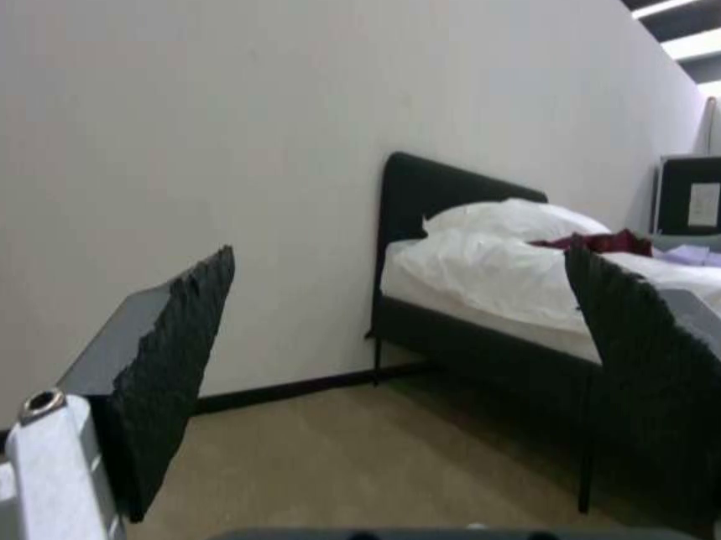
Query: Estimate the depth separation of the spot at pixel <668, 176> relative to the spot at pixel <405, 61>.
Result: Roughly 1.95 metres.
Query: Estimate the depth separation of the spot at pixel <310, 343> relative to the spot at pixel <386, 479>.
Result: Roughly 0.53 metres.
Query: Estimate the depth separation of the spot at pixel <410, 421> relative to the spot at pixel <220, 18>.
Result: Roughly 0.22 metres.
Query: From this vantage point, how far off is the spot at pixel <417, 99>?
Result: Roughly 2.04 metres.
